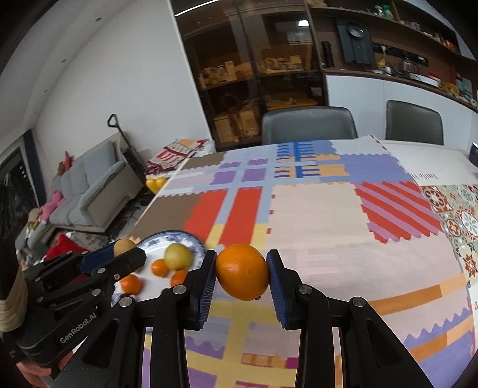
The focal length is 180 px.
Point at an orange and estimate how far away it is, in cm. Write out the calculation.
Location: (241, 267)
Edges: (219, 283), (265, 261)
Span in pixels = √((265 − 219)² + (283 − 261)²) = 51 px
Physical span ≈ 3.0 cm
Depth = focal length × physical span ÷ span in pixels = 180 × 3.0 ÷ 51 = 10.6 cm
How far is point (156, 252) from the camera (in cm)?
33.6
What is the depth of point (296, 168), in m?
0.467
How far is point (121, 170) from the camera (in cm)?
168.9
